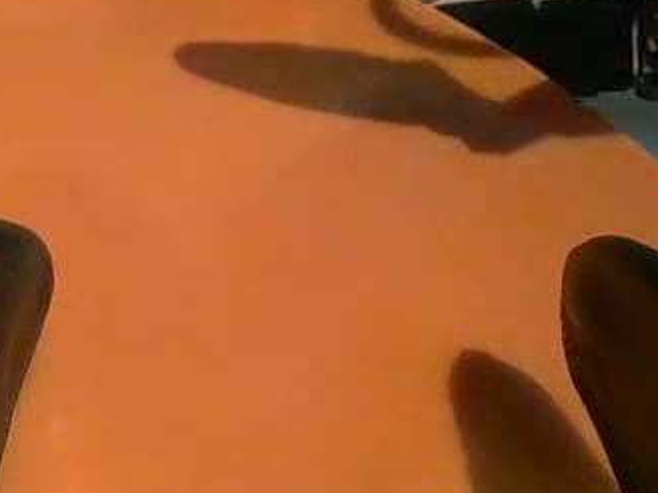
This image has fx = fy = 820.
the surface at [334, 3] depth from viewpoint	17.9 cm
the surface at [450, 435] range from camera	10.2 cm
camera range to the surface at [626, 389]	8.8 cm
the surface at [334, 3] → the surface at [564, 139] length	6.1 cm
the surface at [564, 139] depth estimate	14.9 cm
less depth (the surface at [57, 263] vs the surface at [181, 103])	the surface at [57, 263]
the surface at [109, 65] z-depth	16.5 cm
